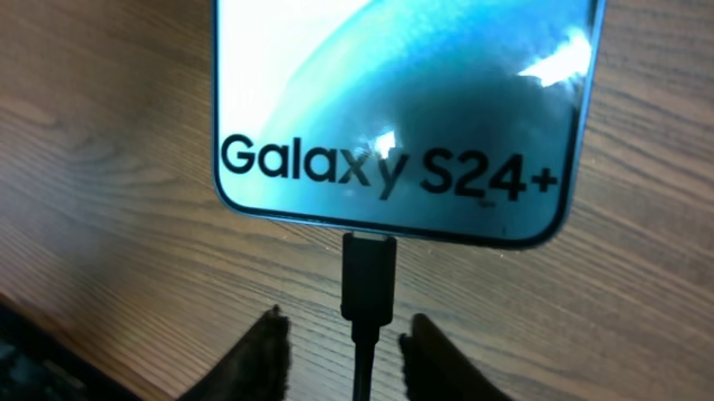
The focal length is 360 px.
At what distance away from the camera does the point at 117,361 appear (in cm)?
32.0

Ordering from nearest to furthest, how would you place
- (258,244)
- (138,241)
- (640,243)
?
(640,243) → (258,244) → (138,241)

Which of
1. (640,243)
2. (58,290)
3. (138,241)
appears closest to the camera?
(640,243)

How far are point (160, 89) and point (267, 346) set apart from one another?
0.267m

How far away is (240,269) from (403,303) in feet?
0.403

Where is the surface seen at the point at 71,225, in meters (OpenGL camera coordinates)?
(-0.250, -0.024, -0.319)

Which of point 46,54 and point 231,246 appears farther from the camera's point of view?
point 46,54

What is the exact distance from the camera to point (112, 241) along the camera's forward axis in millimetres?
306

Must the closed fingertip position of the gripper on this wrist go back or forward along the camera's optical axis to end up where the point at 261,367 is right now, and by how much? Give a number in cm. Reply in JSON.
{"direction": "back", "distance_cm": 2.9}

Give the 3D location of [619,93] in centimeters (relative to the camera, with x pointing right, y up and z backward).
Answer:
(14.1, 5.6, -18.9)

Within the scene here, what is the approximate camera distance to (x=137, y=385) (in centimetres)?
31.6

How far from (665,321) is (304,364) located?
0.731 ft

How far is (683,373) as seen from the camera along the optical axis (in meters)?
0.194

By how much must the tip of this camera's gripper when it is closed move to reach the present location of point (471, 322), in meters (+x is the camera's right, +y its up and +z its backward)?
(0.074, -0.042, -0.130)

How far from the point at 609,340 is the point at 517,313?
0.050m

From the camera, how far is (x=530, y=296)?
21.3cm

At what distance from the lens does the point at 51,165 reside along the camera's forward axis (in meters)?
0.318

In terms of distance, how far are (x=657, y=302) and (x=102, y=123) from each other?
40.3 centimetres

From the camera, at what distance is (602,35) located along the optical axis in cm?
18.9

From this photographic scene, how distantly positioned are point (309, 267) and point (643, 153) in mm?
207

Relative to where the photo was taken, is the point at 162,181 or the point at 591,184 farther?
the point at 162,181

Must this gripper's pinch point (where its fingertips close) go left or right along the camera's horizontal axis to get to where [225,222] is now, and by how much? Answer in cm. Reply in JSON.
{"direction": "left", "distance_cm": 9.5}

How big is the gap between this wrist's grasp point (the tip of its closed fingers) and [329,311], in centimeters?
16.4

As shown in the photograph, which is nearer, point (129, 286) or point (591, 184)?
point (591, 184)

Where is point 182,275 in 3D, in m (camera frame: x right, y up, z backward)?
(-0.136, -0.061, -0.287)

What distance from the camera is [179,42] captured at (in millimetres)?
265

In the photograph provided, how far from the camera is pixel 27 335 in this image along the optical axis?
0.337m
